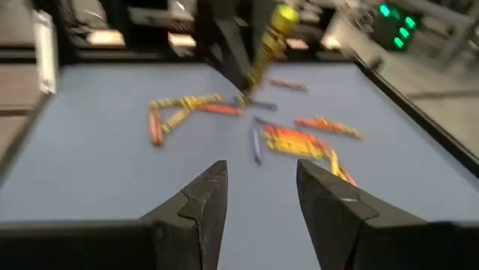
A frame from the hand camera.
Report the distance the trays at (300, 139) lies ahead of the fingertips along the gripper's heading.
11.8 in
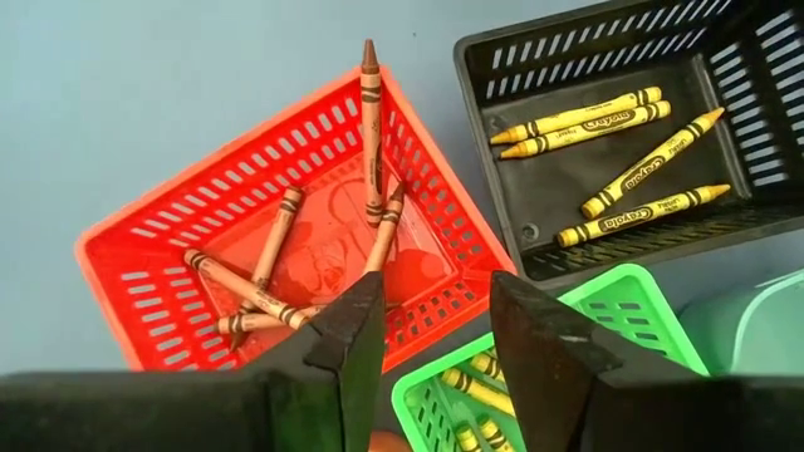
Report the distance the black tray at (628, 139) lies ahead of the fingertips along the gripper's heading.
4.9 in
